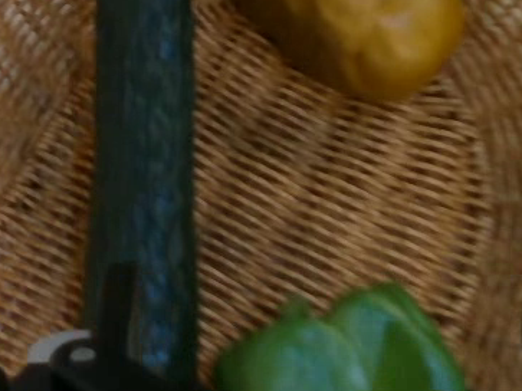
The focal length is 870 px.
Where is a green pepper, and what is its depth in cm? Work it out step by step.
Location: (368, 362)
Edge pixels: (217, 365), (447, 350)
Span in the image = sqrt((447 - 217)**2 + (365 - 350)**2) = 230 px
True span ~ 6.6 cm
Distance = focal length * true span / span in the image = 870 * 6.6 / 230 = 25.0 cm
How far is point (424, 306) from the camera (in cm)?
31.1
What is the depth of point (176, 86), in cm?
29.1
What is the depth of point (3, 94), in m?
0.341
